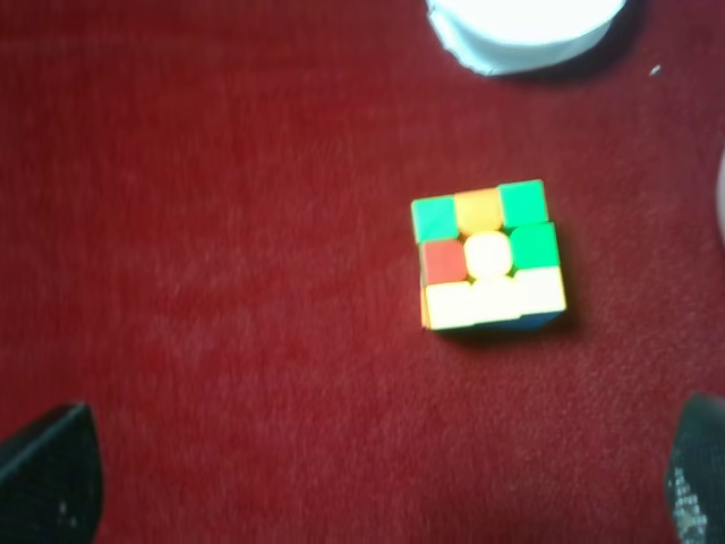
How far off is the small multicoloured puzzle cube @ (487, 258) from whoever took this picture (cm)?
Approximately 27.8 centimetres.
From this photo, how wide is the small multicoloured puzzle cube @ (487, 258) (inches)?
That'd be about 2.1 inches.
